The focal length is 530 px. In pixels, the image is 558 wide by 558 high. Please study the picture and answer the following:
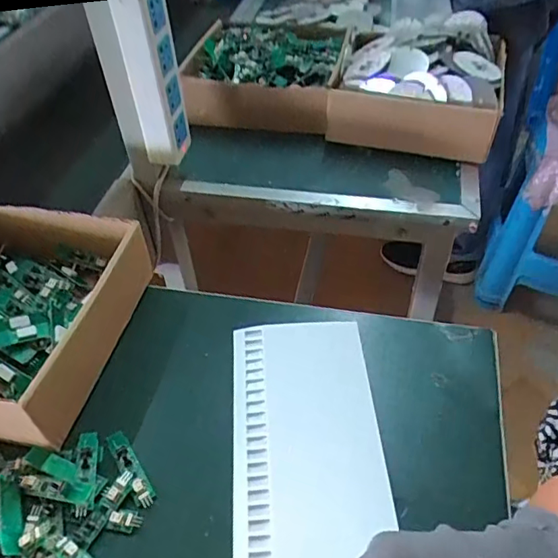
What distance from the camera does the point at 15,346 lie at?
1.453ft

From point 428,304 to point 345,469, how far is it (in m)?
0.34

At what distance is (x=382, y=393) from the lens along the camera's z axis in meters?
0.42

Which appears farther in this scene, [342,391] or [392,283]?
[392,283]

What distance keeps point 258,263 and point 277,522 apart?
1.329 ft

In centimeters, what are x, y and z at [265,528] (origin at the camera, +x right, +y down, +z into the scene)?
(-0.9, 16.6, 35.2)

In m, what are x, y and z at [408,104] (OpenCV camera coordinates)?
(0.148, -0.200, 0.606)

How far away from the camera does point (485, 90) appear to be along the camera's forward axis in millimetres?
615

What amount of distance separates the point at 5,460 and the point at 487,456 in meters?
0.36

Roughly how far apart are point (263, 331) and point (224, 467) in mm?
121

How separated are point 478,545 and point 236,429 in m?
0.19

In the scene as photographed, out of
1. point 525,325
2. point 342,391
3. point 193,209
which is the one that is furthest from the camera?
point 525,325

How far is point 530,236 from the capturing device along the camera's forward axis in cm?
132.0

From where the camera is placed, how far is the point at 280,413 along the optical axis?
406 mm

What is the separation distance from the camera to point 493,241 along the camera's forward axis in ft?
4.55

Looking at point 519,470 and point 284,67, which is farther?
point 519,470

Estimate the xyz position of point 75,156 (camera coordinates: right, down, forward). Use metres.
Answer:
(-0.294, -0.178, 0.765)

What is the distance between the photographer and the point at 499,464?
381mm

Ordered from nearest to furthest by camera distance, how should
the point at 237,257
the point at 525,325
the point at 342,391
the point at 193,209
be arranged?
1. the point at 342,391
2. the point at 193,209
3. the point at 237,257
4. the point at 525,325

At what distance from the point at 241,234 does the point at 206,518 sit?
383 mm

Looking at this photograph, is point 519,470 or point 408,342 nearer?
point 408,342

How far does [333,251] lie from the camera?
66.2 cm

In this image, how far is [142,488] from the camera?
373 millimetres
